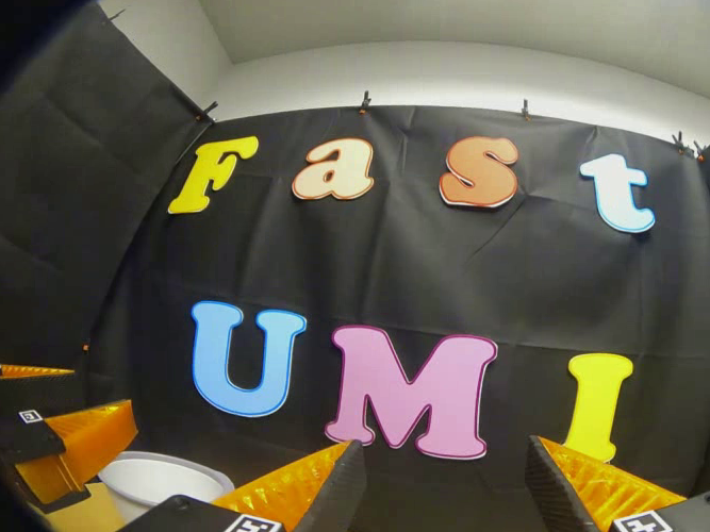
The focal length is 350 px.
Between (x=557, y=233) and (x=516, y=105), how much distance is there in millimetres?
1056

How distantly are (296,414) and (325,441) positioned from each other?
8.9 cm

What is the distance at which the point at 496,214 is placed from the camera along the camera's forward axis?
79.4 cm

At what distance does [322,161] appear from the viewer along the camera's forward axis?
1023mm

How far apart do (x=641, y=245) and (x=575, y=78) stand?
1.602 meters

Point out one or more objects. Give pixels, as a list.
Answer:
- bin [154, 479]

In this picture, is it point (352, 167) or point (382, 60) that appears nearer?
point (352, 167)

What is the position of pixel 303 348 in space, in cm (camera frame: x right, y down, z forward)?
(-11.8, 19.9, 72.2)

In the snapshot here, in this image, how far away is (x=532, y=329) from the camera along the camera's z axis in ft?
2.054

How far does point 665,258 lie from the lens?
0.618 m

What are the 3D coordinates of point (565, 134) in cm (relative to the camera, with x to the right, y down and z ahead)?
(70.4, -56.0, 95.8)

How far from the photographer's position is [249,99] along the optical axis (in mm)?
1782

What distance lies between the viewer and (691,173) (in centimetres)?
73.8

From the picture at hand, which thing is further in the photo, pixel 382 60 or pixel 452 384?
pixel 382 60

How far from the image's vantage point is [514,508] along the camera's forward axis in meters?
0.480

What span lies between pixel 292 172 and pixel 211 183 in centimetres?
29.9

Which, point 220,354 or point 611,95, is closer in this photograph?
point 220,354

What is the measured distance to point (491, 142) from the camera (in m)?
0.937
